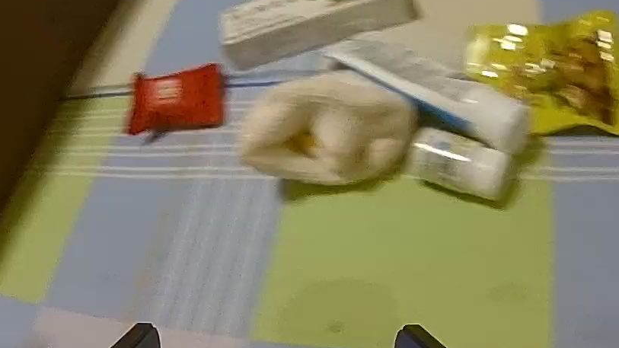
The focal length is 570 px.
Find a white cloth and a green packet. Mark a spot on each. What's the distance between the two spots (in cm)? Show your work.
White cloth: at (331, 128), depth ≈ 28.6 cm
Green packet: at (572, 69), depth ≈ 28.4 cm
Difference in the image plane ≈ 14.3 cm
Depth difference = 28.6 - 28.4 = 0.2 cm
Distance = sqrt(difference in the image plane^2 + depth difference^2) = sqrt(14.3^2 + 0.2^2) = 14.3 cm
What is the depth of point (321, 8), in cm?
35.7
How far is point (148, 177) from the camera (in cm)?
36.3
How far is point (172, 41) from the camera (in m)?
0.430
